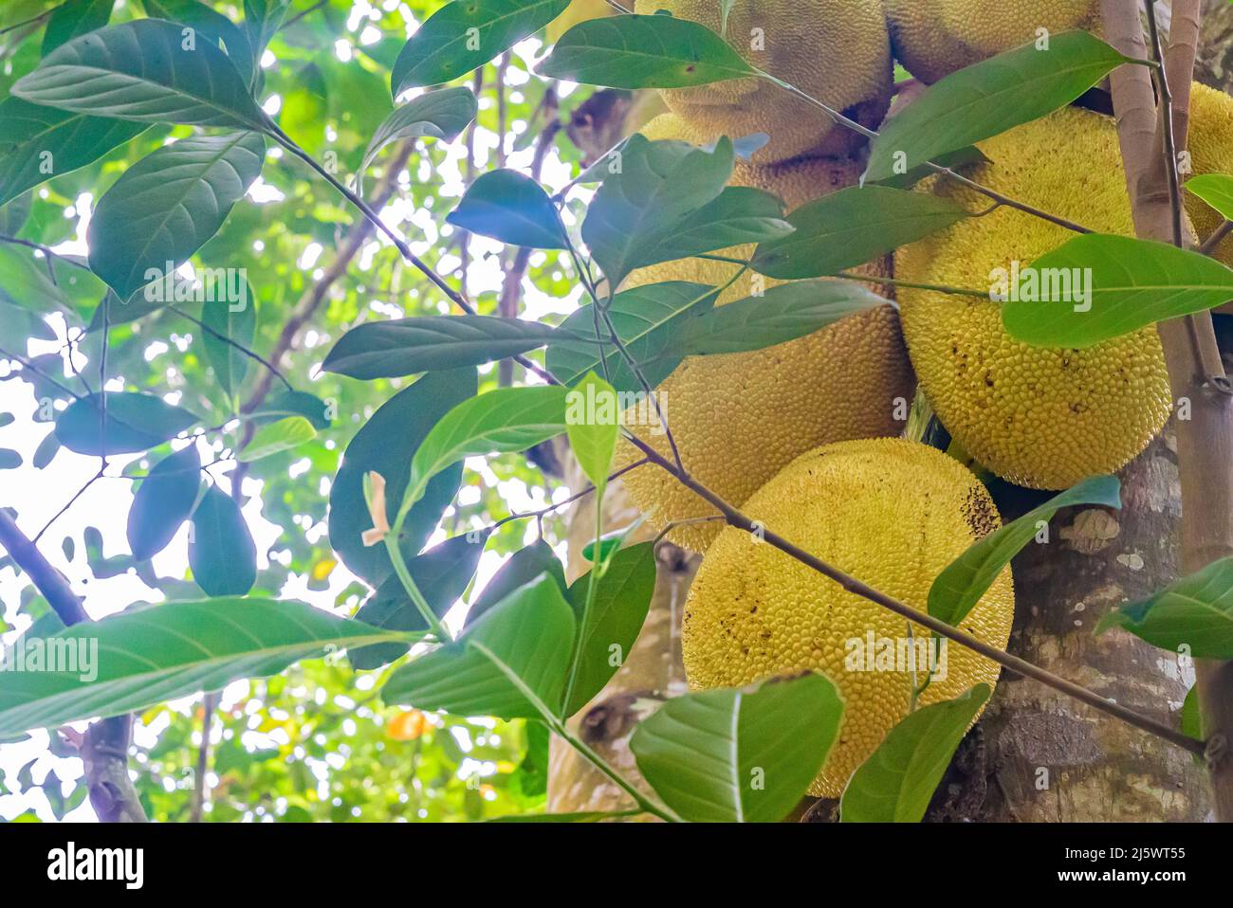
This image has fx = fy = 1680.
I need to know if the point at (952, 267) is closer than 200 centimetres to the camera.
Yes.

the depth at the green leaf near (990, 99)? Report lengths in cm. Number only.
101.5

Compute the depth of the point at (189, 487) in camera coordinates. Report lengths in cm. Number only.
132.5

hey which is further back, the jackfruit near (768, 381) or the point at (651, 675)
point at (651, 675)

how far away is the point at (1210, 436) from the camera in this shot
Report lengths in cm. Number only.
96.9

